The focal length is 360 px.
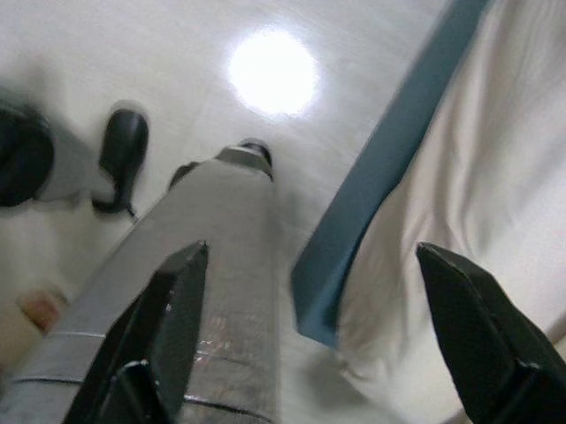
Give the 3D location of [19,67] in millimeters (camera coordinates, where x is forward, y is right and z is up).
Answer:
(567, -417, 223)

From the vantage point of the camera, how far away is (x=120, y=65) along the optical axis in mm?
567

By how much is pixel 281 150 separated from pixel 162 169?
206mm

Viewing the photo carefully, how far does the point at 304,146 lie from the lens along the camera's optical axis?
0.61 m

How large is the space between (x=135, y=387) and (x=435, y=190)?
271mm

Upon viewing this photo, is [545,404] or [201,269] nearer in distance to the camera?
[545,404]

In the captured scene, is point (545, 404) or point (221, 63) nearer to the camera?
point (545, 404)

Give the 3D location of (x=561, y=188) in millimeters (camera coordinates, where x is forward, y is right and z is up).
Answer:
(227, 177, 12)

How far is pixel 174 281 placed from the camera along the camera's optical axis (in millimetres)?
86

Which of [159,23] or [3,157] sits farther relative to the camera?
[159,23]

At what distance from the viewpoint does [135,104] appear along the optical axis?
0.58 meters

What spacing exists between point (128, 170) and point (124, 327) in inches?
21.90

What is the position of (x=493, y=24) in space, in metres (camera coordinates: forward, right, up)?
(0.316, 0.187, 0.163)

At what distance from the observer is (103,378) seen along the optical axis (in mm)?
65

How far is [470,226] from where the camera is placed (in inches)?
10.08

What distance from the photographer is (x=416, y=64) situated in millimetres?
579

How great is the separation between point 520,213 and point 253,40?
47.2cm

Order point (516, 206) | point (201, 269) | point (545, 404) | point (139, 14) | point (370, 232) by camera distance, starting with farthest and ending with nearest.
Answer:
1. point (139, 14)
2. point (370, 232)
3. point (516, 206)
4. point (201, 269)
5. point (545, 404)

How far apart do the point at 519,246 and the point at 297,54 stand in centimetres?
45.0

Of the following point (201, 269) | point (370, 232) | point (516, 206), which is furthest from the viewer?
point (370, 232)

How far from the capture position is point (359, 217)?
1.597 feet

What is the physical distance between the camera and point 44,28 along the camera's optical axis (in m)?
0.55
